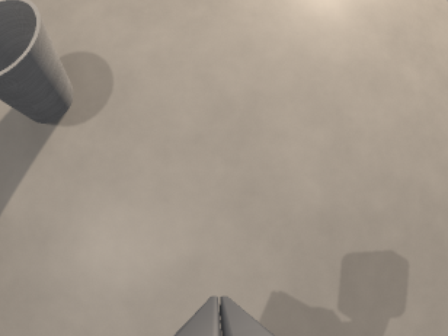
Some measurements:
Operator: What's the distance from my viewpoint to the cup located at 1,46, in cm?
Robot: around 26.4 cm
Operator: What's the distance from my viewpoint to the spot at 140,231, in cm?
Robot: around 29.5 cm
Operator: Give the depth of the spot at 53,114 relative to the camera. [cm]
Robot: around 30.4 cm
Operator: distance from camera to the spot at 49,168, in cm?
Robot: around 30.6 cm
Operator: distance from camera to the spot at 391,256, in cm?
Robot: around 29.5 cm
